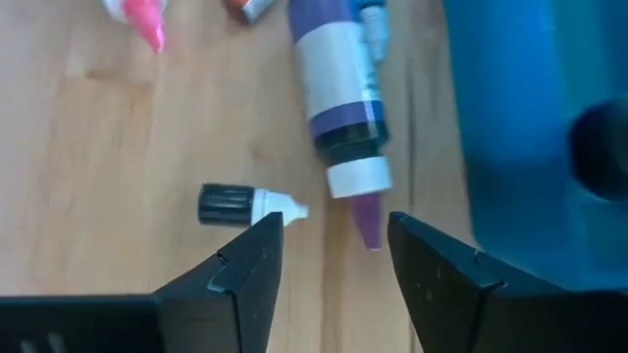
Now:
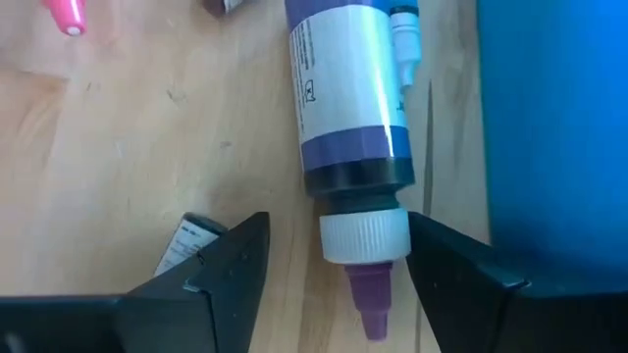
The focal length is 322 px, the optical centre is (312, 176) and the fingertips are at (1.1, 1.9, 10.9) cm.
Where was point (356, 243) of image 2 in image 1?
[353, 182]
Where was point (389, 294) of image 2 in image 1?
[379, 212]
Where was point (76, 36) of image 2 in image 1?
[159, 52]
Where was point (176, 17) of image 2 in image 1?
[218, 30]
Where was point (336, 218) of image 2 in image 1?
[337, 167]
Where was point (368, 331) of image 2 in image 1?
[367, 243]
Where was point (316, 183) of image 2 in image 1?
[321, 145]
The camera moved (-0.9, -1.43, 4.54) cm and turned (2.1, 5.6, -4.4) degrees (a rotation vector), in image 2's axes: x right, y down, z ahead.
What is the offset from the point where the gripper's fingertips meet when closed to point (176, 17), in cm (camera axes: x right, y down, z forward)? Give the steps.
In image 1: (218, 30)
Lens distortion: small
Without the rotation = (218, 30) rotated by (-2.1, -5.6, 4.4) degrees = (196, 32)
Disparity in x = 196 - 176 = 20 px
Pixels from centre = 196 - 312 = -116 px
Depth = (focal length * move right - pixels from centre * move ahead) / disparity = (322 * (-0.9) - (-116) * 4.54) / 20 = (-289.8 - (-526.64)) / 20 = 236.84 / 20 = 11.8 cm
Right of the camera = (x - centre x) * depth / focal length = (176 - 312) * 11.8 / 322 = -5.0 cm
Down from the camera = (y - centre y) * depth / focal length = (17 - 176) * 11.8 / 322 = -5.8 cm
From the fingertips = (right, down, depth) - fingertips = (-5.0, -5.8, 11.8) - (1.1, 1.9, 10.9) = (-6.1, -7.7, 0.9) cm
If I closed now, would that point be between the fingertips? no
